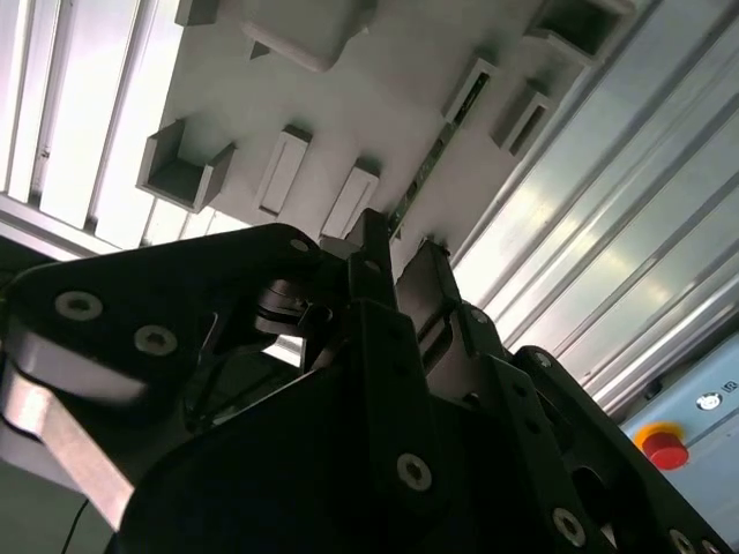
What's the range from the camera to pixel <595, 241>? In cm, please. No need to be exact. That's 31cm.
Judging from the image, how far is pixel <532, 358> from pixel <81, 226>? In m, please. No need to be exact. Roughly 0.33m.
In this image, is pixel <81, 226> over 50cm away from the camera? No
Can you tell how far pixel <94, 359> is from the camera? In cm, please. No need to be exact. Depth: 6cm.
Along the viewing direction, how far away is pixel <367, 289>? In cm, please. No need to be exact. That's 11cm.
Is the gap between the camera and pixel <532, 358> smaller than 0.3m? Yes
